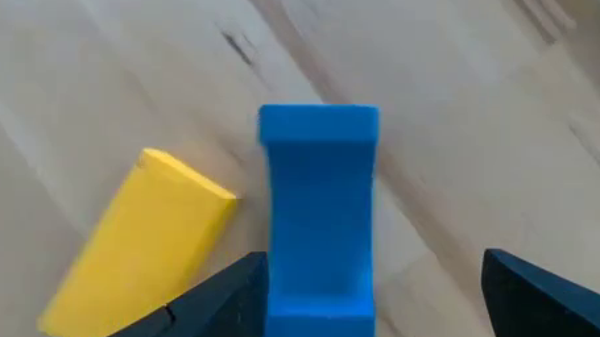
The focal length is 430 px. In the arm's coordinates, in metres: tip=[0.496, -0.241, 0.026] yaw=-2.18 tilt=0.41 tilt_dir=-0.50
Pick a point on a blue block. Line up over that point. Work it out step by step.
Blue block: at (319, 225)
Where the gripper would land: (379, 262)
Error right in the image ~ -0.016 m
Error up in the image ~ 0.011 m
Image right, in the arm's axes = (cos(yaw), sin(yaw)) = (cos(-2.18), sin(-2.18)) = (-0.572, -0.820)
Image up, in the arm's axes = (-sin(yaw), cos(yaw)) = (0.820, -0.572)
Move = error right * image right + error up * image up = -0.016 * (-0.572, -0.820) + 0.011 * (0.820, -0.572) = (0.018, 0.007) m
Target = tip + move = (0.496, -0.241) + (0.018, 0.007) = (0.514, -0.234) m
Distance to move = sqrt(0.018**2 + 0.007**2) = 0.019 m
Lined up before moving (within 0.02 m)? 0.019 < 0.02, so yes
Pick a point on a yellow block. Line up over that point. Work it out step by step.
Yellow block: at (141, 246)
Where the gripper would land: (379, 262)
Error right in the image ~ -0.067 m
Error up in the image ~ 0.004 m
Image right, in the arm's axes = (cos(yaw), sin(yaw)) = (cos(-2.18), sin(-2.18)) = (-0.572, -0.820)
Image up, in the arm's axes = (-sin(yaw), cos(yaw)) = (0.820, -0.572)
Move = error right * image right + error up * image up = -0.067 * (-0.572, -0.820) + 0.004 * (0.820, -0.572) = (0.042, 0.053) m
Target = tip + move = (0.496, -0.241) + (0.042, 0.053) = (0.538, -0.188) m
Distance to move = sqrt(0.042**2 + 0.053**2) = 0.068 m
Lined up before moving (within 0.02 m)? 0.068 >= 0.02, so no
